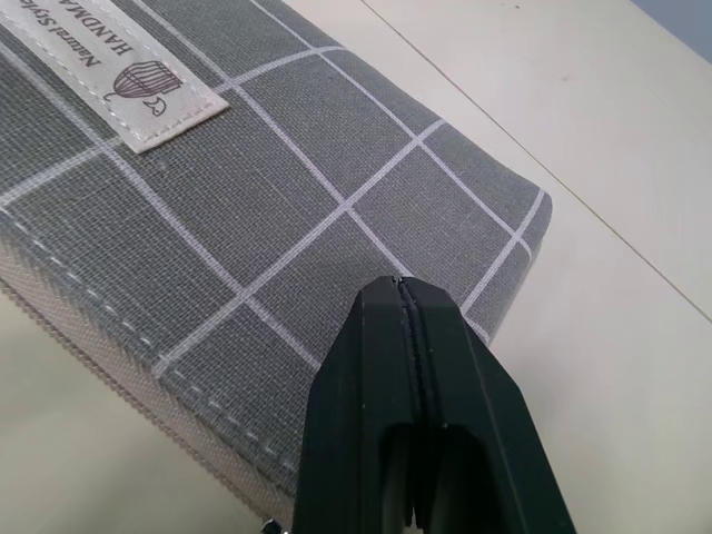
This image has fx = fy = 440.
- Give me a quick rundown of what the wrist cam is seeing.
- A grey fabric pouch with a white grid pattern lies on a pale surface, with a zipper along one side and a sewn-on label showing a hot air balloon. The dark gripper comes in from the bottom edge, with its tips over the pouch. A thin seam line runs across the surface on the right.
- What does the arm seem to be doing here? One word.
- reaching
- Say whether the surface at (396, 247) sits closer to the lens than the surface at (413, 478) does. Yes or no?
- no
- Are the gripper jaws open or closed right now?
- closed, tips together
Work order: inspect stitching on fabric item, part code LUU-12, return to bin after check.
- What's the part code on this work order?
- LUU-12
